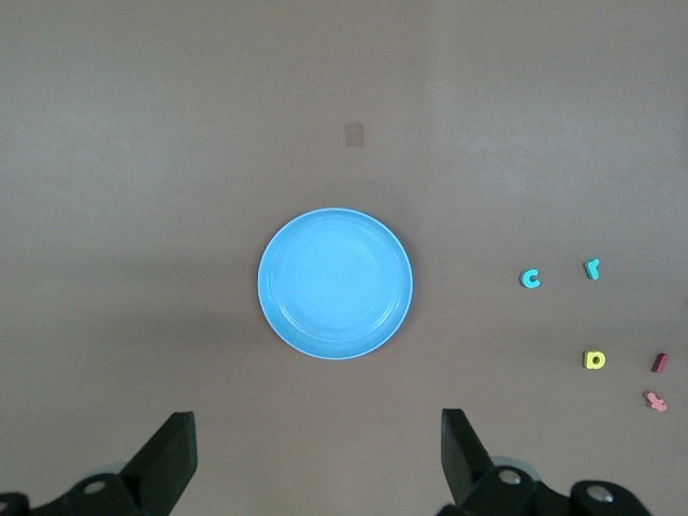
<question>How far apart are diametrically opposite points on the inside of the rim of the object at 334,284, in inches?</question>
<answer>About 7.0 inches</answer>
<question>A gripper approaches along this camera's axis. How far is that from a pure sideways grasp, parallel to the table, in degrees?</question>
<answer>About 82 deg</answer>
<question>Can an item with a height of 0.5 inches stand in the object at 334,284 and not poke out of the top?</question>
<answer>Yes</answer>
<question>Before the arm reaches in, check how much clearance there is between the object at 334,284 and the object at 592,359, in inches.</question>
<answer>About 10.0 inches</answer>
